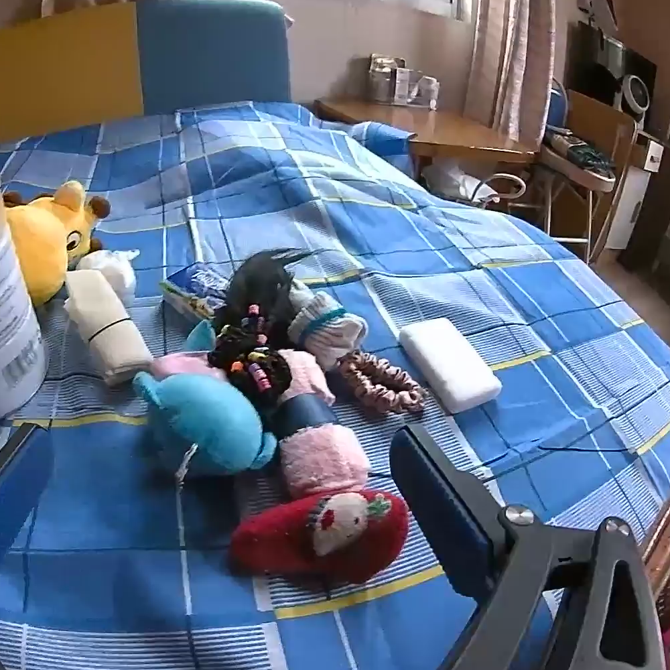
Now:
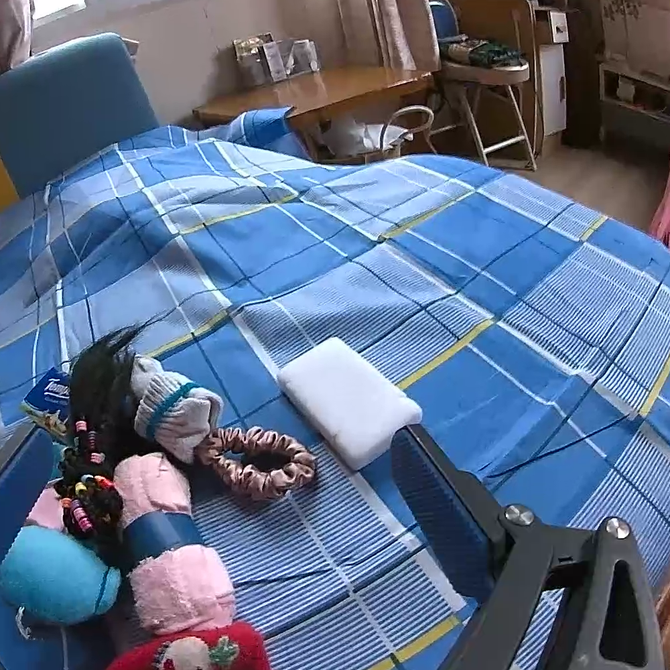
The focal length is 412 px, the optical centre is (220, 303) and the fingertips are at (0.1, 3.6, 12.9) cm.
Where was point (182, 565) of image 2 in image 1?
[340, 436]
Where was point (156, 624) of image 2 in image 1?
[312, 482]
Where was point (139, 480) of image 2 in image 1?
[300, 366]
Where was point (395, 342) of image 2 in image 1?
[483, 339]
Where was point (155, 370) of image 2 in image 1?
[309, 291]
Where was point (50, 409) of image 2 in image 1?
[198, 294]
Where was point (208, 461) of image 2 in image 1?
[346, 372]
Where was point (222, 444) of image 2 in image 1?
[360, 362]
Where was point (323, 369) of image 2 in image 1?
[436, 335]
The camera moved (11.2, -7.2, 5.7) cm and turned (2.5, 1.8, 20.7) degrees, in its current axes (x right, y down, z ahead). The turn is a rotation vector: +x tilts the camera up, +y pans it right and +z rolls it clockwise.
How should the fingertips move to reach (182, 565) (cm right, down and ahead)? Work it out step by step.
Match in image 1: (340, 436)
Lens distortion: too large to triangulate
Estimated depth ≈ 17.9 cm
Right of the camera ≈ -2.0 cm
Down from the camera ≈ 13.3 cm
Offset = (right, down, depth) - fingertips = (-2.0, 13.3, 17.9) - (0.1, 3.6, 12.9) = (-2.1, 9.7, 5.0) cm
If I closed now, would that point be between the fingertips? no
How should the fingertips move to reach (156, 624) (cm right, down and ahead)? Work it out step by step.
Match in image 1: (312, 482)
Lens distortion: too large to triangulate
Estimated depth ≈ 15.6 cm
Right of the camera ≈ -3.2 cm
Down from the camera ≈ 15.8 cm
Offset = (right, down, depth) - fingertips = (-3.2, 15.8, 15.6) - (0.1, 3.6, 12.9) = (-3.3, 12.2, 2.7) cm
If I closed now, would that point be between the fingertips? no
